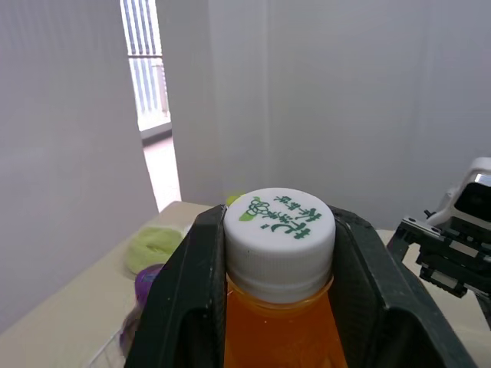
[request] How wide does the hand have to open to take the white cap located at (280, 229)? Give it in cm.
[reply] The estimated width of the white cap located at (280, 229) is 2.7 centimeters.
